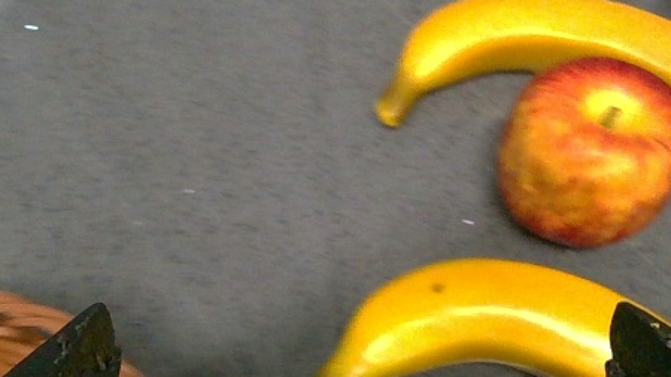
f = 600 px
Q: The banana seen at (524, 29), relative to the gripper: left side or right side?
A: Looks like right.
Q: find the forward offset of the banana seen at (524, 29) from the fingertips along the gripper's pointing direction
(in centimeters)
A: Looks like 21.5 centimeters.
